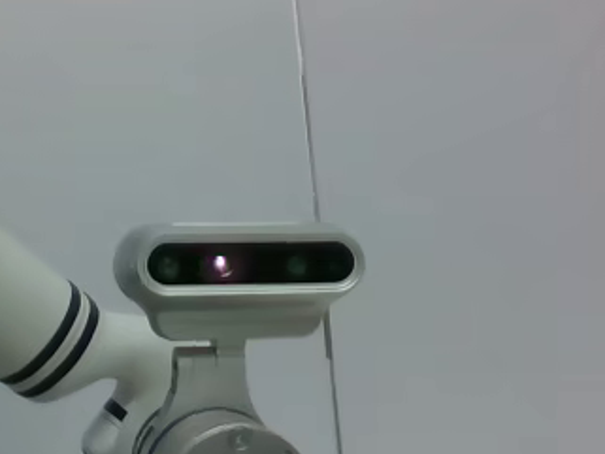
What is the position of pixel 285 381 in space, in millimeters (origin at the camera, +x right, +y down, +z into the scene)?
(-13, 119, 873)

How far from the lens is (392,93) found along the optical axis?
0.888 m

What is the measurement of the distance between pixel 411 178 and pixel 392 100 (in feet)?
0.199

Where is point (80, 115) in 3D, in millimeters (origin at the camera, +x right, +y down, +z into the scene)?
(-166, -84, 850)

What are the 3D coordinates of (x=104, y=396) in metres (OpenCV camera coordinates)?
(-0.148, 0.127, 0.839)

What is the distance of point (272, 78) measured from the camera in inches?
34.37

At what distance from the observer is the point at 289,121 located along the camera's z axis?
0.874m

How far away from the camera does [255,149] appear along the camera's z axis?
2.855 ft

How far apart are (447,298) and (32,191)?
0.328 metres

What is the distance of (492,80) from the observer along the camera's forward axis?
900mm

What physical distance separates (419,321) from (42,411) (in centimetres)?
29.6

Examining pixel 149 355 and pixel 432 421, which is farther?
pixel 432 421

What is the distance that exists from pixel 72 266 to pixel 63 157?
8.2cm

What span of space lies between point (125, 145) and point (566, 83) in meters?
0.342

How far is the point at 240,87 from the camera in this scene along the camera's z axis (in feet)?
2.851

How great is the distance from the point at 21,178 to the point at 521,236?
15.15 inches

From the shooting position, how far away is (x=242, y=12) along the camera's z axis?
0.870 m

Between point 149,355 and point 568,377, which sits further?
point 568,377

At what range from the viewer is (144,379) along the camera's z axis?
0.606 m

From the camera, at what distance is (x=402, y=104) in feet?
2.916

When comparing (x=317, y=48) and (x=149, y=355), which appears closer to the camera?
(x=149, y=355)
